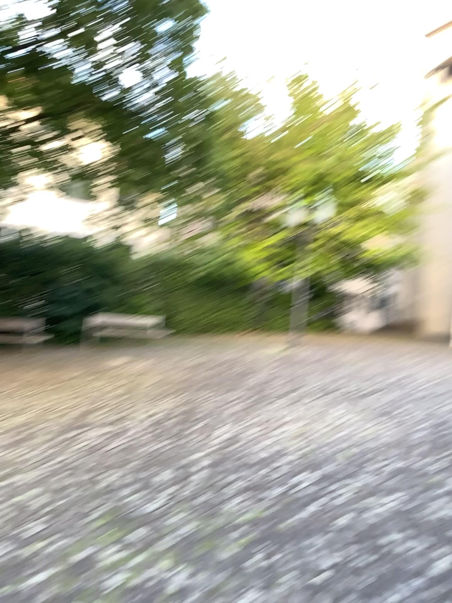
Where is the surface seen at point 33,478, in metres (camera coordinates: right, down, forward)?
(-1.37, 1.30, 3.55)

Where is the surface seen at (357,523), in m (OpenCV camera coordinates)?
(0.77, 1.33, 2.91)

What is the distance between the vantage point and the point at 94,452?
13.6 feet

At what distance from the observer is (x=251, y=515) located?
9.78 feet

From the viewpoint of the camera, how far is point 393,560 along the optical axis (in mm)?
2496

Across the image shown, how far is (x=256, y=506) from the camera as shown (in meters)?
3.11

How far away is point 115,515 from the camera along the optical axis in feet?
9.75

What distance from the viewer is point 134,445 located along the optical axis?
434cm

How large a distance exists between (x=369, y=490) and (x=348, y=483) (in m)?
0.17

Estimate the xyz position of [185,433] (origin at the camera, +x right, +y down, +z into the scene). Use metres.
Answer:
(-0.37, 1.31, 4.72)

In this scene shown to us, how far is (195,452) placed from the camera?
418cm

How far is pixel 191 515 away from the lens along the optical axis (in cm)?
297

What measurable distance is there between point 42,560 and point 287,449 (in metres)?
2.30

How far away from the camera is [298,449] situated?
427 centimetres
